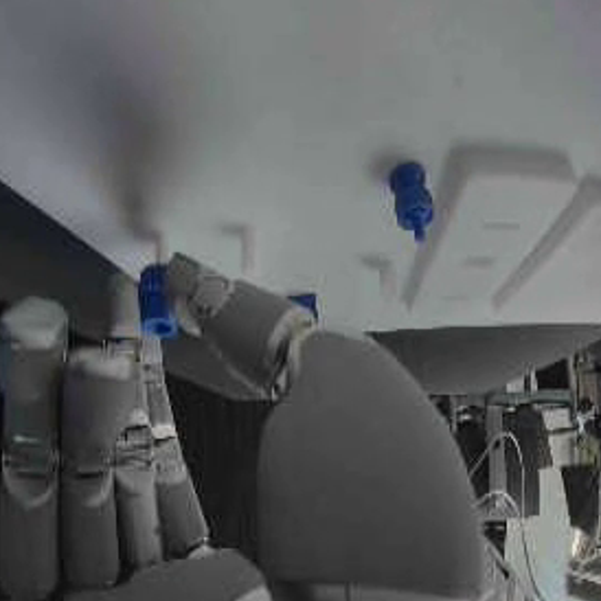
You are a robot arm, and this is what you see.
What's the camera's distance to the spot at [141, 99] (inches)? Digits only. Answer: 2.9
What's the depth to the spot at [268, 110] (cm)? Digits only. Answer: 8.5
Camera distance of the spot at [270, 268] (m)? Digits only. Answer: 0.167
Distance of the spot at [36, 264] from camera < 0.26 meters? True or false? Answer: True.
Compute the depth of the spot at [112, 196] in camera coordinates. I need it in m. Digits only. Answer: 0.102
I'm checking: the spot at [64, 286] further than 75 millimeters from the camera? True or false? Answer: True.
